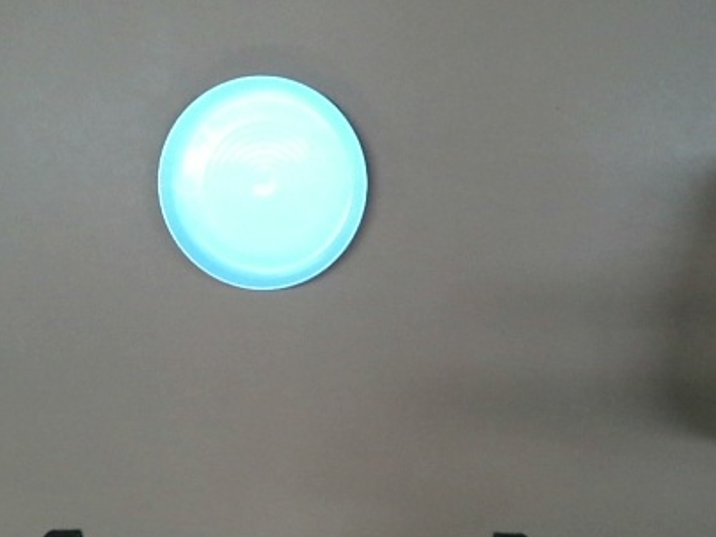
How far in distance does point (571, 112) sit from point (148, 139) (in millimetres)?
376

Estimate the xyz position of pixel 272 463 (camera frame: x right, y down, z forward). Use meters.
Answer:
(-0.082, 0.188, 0.651)

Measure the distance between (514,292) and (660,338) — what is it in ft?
0.456

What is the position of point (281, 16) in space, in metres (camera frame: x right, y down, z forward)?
(-0.067, -0.219, 0.612)

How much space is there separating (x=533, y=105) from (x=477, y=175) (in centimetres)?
7.6

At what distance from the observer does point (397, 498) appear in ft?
2.137

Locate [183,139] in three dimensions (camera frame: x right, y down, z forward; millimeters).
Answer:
(-154, -113, 608)

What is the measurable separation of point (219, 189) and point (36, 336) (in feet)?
0.758

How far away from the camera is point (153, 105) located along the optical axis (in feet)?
2.041

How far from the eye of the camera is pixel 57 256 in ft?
2.091

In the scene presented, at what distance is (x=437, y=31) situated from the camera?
61.0 cm

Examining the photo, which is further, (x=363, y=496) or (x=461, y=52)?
(x=363, y=496)

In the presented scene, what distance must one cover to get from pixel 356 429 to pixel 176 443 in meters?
0.175

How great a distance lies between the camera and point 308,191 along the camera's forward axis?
24.24 inches

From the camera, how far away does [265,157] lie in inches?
24.13

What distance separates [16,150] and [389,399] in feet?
1.364

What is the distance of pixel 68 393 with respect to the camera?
65.0cm

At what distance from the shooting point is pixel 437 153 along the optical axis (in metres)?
0.620

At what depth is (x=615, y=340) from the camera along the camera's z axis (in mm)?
632
